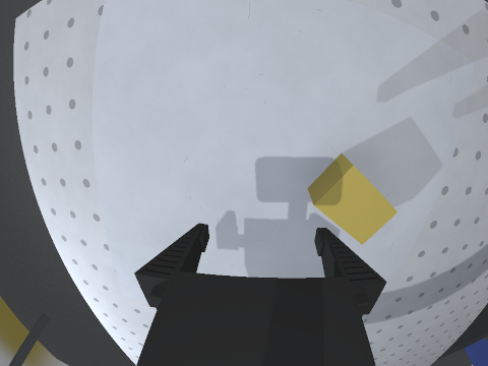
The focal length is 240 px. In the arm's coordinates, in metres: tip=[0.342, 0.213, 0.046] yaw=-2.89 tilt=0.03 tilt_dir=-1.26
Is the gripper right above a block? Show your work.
Block: at (351, 199)
Spot straight below the gripper: (263, 187)
Offset right in the image ≈ 0.065 m
Offset up in the image ≈ 0.006 m, ignoring height (the point only appears below the landing spot because of the viewpoint)
Image right, in the arm's axes = (cos(yaw), sin(yaw)) = (cos(-2.89), sin(-2.89)) = (-0.969, -0.249)
Image up, in the arm's axes = (-sin(yaw), cos(yaw)) = (0.249, -0.969)
Move = offset right * image right + offset up * image up = 0.065 * (-0.969, -0.249) + 0.006 * (0.249, -0.969) = (-0.061, -0.022) m
Target = tip + move = (0.342, 0.213) + (-0.061, -0.022) = (0.281, 0.191) m
Length of the move = sqrt((-0.061)^2 + (-0.022)^2) = 0.065 m
Lined up (within 0.02 m)? 0.065 >= 0.02, so no
